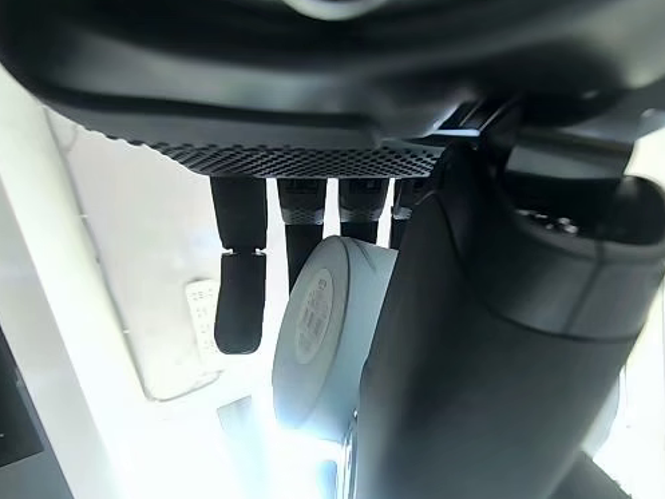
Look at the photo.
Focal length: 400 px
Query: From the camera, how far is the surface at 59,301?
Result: 0.331 metres
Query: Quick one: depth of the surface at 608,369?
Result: 0.053 metres
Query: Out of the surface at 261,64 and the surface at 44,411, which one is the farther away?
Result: The surface at 44,411
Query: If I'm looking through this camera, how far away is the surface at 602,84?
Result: 0.050 metres
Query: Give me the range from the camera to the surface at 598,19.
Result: 0.043 metres
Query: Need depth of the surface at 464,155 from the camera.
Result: 0.059 metres
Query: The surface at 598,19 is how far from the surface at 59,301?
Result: 0.387 metres
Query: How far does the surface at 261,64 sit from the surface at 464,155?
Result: 0.031 metres
